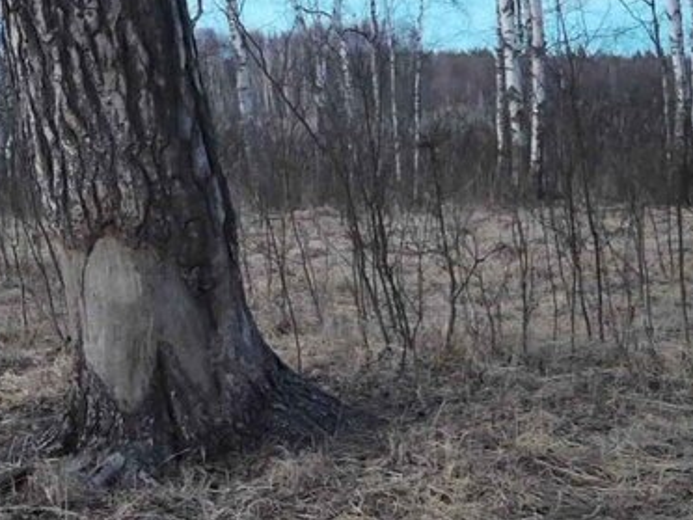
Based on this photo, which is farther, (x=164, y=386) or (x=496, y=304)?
(x=496, y=304)

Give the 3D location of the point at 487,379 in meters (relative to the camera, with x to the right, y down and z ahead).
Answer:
(0.61, 0.53, 4.63)

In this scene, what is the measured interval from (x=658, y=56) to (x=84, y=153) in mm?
4647

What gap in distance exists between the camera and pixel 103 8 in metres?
3.25

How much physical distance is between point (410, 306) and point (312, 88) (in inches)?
55.8

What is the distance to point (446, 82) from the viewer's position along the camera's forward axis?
60.1 metres

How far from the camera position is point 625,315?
19.8ft

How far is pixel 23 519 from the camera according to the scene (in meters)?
3.15

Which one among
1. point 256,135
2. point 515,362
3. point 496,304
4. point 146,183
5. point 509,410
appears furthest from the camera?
point 256,135

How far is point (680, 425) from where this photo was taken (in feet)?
13.4

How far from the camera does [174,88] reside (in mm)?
3379

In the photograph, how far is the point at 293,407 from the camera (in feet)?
12.4

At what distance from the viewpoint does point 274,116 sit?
10134 mm

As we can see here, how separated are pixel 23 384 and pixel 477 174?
725cm

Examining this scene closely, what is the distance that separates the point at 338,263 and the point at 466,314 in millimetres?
2743

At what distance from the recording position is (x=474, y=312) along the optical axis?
6.24 meters

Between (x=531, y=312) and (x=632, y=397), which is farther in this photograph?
(x=531, y=312)

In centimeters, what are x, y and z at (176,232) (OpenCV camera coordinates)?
(-57, -9, 337)

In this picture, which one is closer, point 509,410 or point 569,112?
point 509,410

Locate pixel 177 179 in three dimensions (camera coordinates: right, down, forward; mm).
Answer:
(-570, -271, 3370)

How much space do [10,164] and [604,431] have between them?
5817mm

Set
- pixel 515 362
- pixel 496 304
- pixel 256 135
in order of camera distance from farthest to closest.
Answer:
pixel 256 135 > pixel 496 304 > pixel 515 362

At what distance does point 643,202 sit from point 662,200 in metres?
2.80
